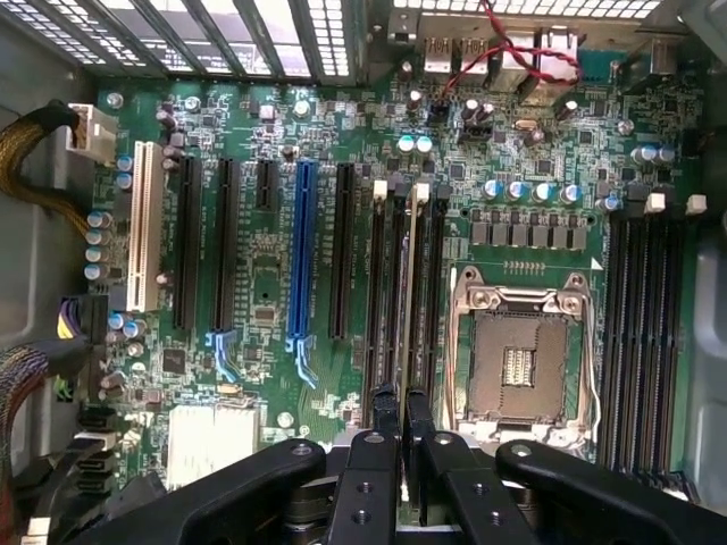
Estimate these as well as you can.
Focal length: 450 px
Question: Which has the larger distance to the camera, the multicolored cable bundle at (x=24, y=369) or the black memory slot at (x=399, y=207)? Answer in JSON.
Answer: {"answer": "black memory slot"}

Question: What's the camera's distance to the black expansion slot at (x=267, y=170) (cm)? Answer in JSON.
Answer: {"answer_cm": 22.7}

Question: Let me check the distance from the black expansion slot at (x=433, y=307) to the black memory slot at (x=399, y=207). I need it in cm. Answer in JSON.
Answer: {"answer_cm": 5.4}

